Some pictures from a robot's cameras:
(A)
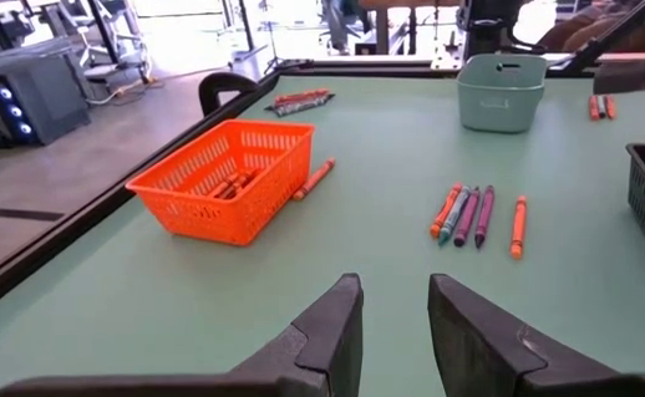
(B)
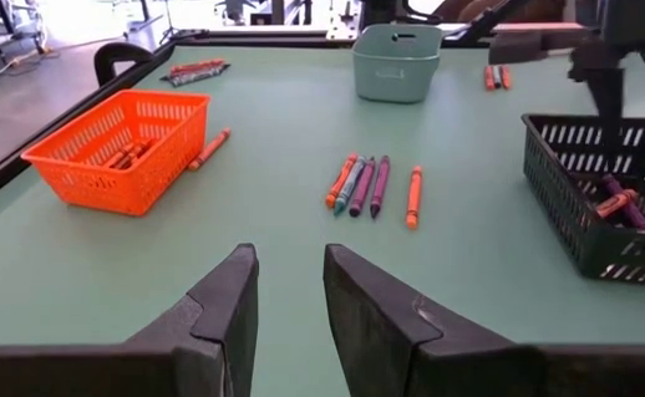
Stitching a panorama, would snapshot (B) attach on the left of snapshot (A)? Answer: No
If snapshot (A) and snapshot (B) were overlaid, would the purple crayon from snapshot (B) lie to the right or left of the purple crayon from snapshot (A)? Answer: Left
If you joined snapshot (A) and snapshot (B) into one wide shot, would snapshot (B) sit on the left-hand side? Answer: No
